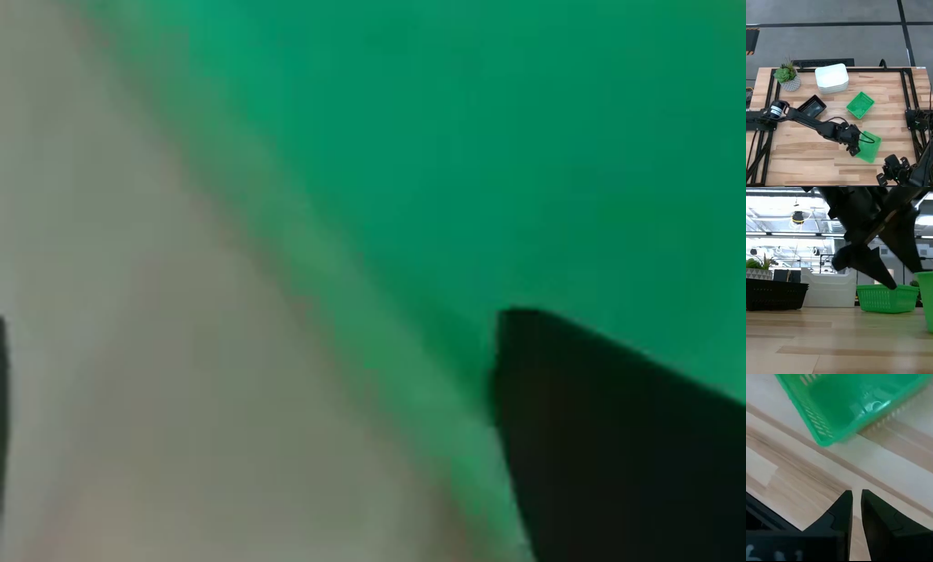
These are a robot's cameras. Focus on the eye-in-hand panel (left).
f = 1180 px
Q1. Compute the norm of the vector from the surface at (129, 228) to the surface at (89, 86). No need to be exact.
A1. roughly 1in

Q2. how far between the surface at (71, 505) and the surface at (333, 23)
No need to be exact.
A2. roughly 3in

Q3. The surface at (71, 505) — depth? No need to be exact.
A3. roughly 6in

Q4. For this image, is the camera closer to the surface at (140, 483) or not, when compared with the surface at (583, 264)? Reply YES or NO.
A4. YES

